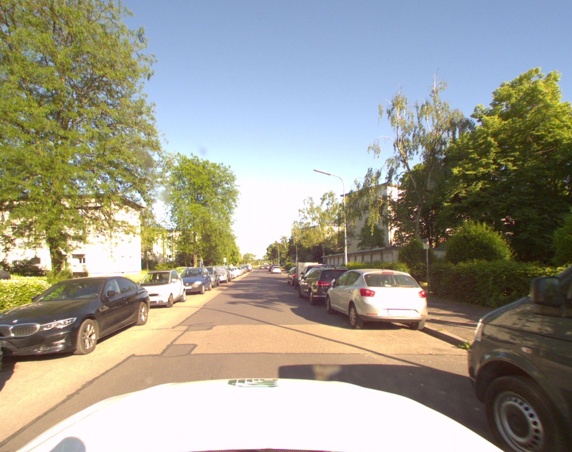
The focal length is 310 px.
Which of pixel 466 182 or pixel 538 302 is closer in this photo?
pixel 538 302

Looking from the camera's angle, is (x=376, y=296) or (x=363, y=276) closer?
(x=376, y=296)

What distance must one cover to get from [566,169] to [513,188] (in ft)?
14.7

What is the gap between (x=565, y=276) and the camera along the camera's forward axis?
2.31 meters

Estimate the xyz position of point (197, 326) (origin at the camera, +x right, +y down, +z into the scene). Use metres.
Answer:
(-2.30, 2.54, 7.44)

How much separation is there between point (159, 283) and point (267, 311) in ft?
16.3

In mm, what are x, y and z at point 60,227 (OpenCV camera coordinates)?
(-9790, 26, 12252)

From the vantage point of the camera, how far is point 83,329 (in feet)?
16.8

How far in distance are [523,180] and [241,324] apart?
108 feet

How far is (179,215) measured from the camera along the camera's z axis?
5138cm

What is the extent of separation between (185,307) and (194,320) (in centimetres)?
331

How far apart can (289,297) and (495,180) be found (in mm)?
28831

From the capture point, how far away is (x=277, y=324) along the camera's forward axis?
25.1ft

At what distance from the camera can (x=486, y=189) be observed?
3366cm

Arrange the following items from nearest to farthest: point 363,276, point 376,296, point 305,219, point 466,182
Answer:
point 376,296 → point 363,276 → point 466,182 → point 305,219

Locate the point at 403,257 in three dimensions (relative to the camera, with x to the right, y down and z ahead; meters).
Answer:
(6.25, 1.77, 17.49)

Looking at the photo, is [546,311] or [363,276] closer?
[546,311]

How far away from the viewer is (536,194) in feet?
107

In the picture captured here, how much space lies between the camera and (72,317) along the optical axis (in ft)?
16.2

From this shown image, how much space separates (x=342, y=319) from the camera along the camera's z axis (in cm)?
865

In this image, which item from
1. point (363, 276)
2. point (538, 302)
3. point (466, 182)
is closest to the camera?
point (538, 302)

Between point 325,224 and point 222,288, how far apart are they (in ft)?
125

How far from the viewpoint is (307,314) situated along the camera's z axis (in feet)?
30.7
